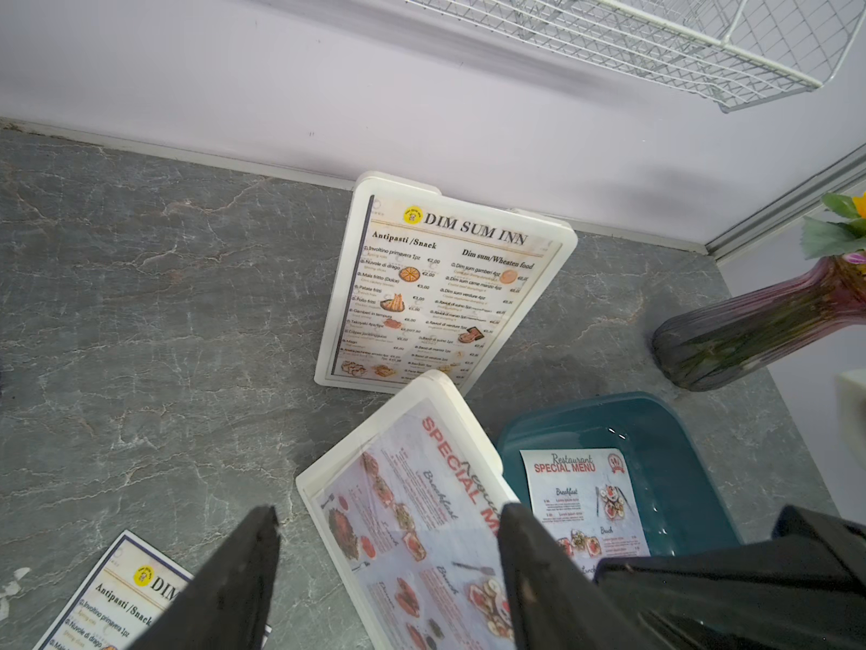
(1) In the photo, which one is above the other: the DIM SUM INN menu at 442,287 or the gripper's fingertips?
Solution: The DIM SUM INN menu at 442,287
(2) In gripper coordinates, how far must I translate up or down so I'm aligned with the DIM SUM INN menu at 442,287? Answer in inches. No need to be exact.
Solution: Down 1 in
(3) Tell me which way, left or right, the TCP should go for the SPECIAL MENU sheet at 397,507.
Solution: Right
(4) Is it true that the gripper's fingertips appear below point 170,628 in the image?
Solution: No
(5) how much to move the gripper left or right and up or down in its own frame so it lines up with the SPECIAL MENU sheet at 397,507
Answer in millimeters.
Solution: Right 11 mm, then down 124 mm
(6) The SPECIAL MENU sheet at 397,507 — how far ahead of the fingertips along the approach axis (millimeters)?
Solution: 101 mm
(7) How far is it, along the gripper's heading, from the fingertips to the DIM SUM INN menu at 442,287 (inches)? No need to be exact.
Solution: 8 in
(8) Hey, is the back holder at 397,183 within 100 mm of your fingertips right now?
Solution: No
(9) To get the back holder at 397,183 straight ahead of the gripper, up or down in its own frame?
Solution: Up
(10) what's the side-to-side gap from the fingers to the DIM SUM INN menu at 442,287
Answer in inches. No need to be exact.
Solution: Right 2 in
